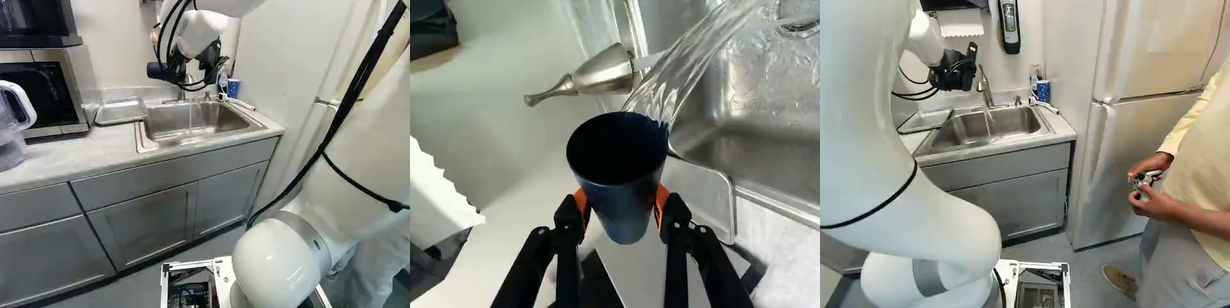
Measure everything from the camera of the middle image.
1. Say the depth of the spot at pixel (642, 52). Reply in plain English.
The spot at pixel (642, 52) sits 35.1cm from the camera.
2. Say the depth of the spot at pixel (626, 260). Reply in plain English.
The spot at pixel (626, 260) sits 45.2cm from the camera.
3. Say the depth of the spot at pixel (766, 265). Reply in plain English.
The spot at pixel (766, 265) sits 34.7cm from the camera.
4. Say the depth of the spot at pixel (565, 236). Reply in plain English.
The spot at pixel (565, 236) sits 11.6cm from the camera.
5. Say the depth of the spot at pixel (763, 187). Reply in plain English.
The spot at pixel (763, 187) sits 27.8cm from the camera.
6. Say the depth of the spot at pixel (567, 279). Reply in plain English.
The spot at pixel (567, 279) sits 8.8cm from the camera.
